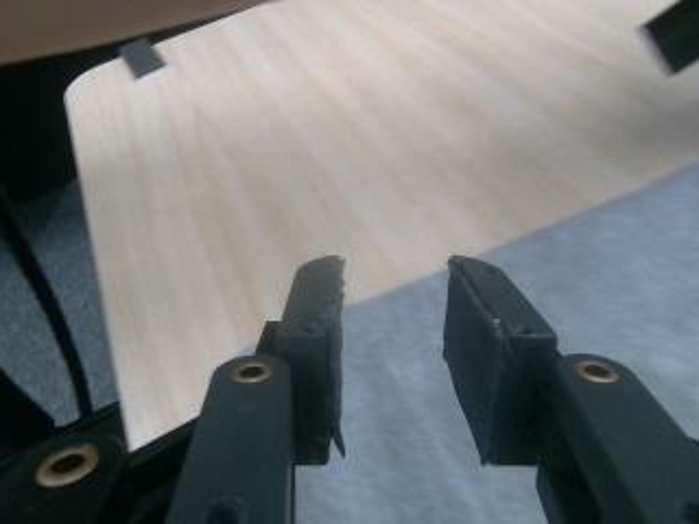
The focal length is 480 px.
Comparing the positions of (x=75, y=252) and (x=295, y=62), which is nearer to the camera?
(x=295, y=62)

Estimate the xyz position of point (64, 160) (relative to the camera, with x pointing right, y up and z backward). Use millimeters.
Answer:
(-589, 210, -976)

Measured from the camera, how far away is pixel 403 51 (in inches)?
10.66

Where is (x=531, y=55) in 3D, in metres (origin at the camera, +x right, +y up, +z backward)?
(0.097, 0.109, -0.250)

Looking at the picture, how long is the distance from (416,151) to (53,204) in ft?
3.986

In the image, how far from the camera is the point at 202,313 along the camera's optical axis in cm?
18.1

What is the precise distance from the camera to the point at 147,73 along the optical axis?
0.297m

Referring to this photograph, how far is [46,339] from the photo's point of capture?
95.6 centimetres

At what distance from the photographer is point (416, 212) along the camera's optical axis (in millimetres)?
197

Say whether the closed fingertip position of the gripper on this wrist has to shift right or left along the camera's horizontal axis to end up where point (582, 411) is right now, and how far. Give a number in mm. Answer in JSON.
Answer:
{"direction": "right", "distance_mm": 20}

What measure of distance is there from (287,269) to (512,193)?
3.83 inches

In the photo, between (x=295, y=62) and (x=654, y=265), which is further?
(x=295, y=62)

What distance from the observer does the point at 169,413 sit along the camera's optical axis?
0.159 m

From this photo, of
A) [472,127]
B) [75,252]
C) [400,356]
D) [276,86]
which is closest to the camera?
[400,356]

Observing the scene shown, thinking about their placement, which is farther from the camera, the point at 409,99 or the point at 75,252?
the point at 75,252

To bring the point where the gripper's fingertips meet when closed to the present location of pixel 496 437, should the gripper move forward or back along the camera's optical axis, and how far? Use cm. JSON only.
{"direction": "back", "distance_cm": 3.6}

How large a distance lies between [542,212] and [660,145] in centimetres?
6.4

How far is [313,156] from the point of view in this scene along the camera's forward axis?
0.227 meters

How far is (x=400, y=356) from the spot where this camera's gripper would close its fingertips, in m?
0.054

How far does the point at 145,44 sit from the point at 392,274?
0.845 ft

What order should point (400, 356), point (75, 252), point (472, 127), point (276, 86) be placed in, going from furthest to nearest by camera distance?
point (75, 252) > point (276, 86) > point (472, 127) > point (400, 356)

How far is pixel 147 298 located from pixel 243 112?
118 millimetres

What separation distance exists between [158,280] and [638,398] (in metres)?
0.177

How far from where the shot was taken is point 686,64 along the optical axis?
0.173 meters

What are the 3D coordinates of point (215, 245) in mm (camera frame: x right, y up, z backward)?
(-57, 7, -201)

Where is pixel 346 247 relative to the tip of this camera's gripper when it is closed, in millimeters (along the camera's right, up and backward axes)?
(-10, 12, -79)

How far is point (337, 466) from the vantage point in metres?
0.141
